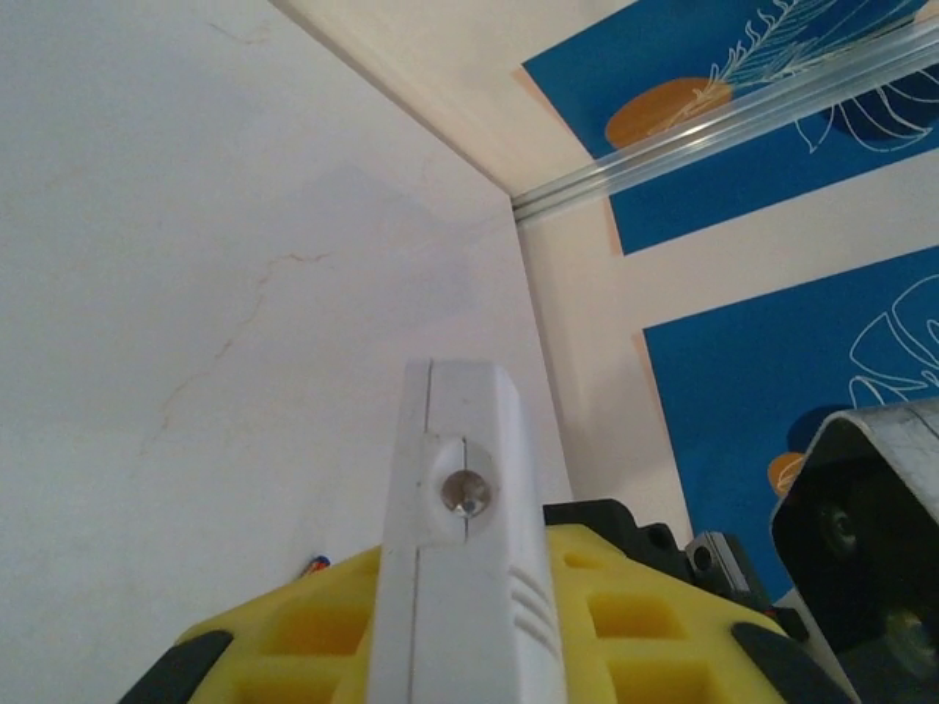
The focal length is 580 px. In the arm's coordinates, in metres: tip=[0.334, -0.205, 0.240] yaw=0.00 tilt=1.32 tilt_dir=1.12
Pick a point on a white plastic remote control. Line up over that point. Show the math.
White plastic remote control: pixel (455, 587)
Going straight down, the gripper lands: left of the picture
Error right in the picture ≈ -0.035 m (measured parallel to the ground, though from here the point appears right of the landing spot)
Error up in the picture ≈ -0.013 m
Picture right, in the arm's axes = (cos(yaw), sin(yaw)) = (cos(0.00), sin(0.00)) = (1.000, 0.000)
Picture up, in the arm's axes = (-sin(yaw), cos(yaw)) = (0.000, 1.000)
Move = error right * picture right + error up * picture up = -0.035 * (1.000, 0.000) + (-0.013) * (0.000, 1.000) = (-0.035, -0.013) m
Goal = tip + move = (0.334, -0.205) + (-0.035, -0.013) = (0.299, -0.218) m
Length of the move = sqrt((-0.035)^2 + (-0.013)^2) = 0.037 m
Lined up before the move (within 0.02 m)? 0.037 >= 0.02, so no
